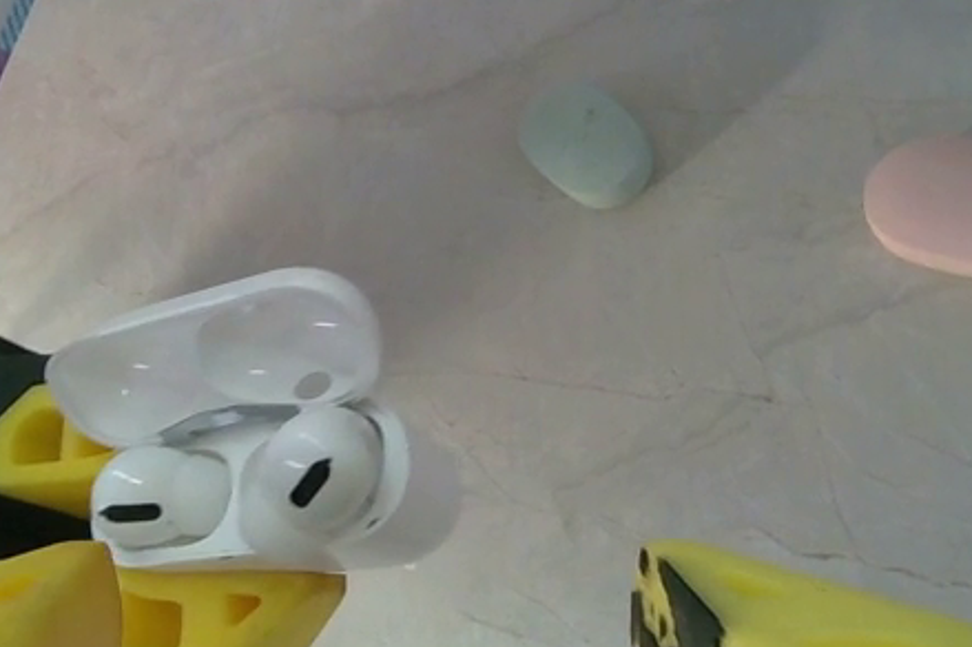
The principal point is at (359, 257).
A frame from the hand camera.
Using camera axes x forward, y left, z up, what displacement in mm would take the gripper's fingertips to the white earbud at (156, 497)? (39, 32, -1)
